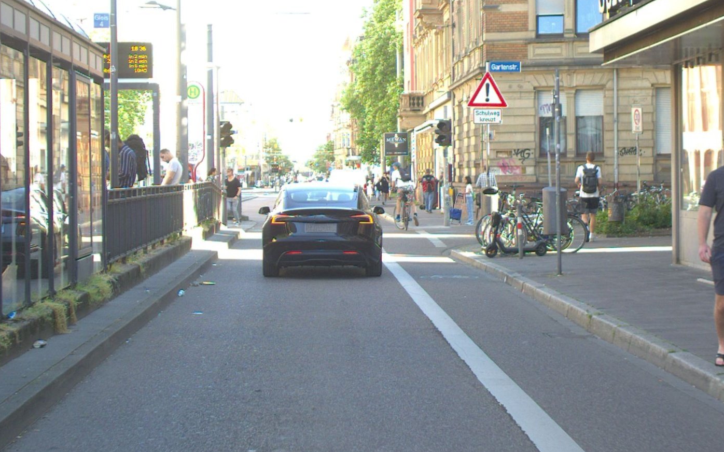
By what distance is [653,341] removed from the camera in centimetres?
1590

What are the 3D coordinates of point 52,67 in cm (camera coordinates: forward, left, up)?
(1746, 305, 155)

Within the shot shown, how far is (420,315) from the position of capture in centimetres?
2045

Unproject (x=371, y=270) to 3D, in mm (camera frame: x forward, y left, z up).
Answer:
(26446, -134, -662)

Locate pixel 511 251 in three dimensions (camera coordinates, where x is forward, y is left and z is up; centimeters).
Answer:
(3165, -266, -45)

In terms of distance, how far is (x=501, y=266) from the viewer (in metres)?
29.7

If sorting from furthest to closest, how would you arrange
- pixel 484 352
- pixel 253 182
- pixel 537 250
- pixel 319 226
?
pixel 253 182
pixel 537 250
pixel 319 226
pixel 484 352

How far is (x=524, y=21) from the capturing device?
55.1 m

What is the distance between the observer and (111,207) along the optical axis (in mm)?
19332

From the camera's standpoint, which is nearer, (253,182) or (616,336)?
(616,336)

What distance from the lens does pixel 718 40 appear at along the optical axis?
20980mm

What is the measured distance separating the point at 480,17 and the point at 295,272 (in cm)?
3433

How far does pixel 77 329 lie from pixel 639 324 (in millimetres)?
5755

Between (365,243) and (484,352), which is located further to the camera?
(365,243)

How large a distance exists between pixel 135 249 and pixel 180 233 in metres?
6.64

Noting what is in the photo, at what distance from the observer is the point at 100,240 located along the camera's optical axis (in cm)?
1798

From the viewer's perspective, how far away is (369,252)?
26.2m

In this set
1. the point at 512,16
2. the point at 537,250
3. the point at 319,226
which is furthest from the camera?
the point at 512,16

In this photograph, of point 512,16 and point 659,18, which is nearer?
point 659,18

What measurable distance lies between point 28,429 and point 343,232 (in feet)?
52.6

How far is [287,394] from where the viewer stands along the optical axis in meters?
12.8

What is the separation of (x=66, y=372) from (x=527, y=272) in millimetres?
15032

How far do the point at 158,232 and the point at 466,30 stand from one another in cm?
4575
